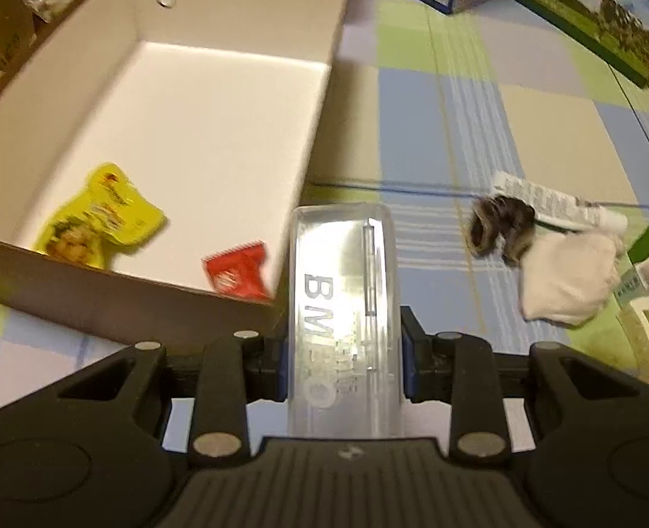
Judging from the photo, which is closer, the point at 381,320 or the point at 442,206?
the point at 381,320

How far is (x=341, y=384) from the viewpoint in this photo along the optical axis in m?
0.111

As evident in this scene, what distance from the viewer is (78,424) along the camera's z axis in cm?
6.4

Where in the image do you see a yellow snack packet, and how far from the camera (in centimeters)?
(99, 219), 31.5 centimeters

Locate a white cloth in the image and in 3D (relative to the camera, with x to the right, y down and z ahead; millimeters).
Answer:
(568, 283), at (184, 19, 308)

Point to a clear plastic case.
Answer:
[343, 300]

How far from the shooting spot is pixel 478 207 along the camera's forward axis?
13.46 inches

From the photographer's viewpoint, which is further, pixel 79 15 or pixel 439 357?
pixel 79 15

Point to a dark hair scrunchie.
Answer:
[501,231]

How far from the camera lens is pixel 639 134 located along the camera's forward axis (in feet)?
1.517

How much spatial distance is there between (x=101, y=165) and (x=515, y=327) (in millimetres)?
356

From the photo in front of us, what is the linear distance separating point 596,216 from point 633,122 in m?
0.240

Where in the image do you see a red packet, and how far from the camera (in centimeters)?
(237, 272), 31.1 centimeters

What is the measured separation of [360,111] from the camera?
16.74 inches

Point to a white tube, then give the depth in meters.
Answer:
(550,203), 0.378 meters

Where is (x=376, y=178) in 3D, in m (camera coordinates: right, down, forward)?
(0.045, -0.074, 0.386)

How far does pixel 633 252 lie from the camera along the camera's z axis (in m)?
0.359

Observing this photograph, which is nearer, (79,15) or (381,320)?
(381,320)

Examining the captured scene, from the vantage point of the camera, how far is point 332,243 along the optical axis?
121mm

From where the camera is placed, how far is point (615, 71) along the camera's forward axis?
0.531 meters

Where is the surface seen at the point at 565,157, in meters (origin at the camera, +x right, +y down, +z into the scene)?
(0.257, -0.109, 0.424)

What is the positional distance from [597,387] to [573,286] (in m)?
0.264

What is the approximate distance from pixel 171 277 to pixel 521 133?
0.371 metres
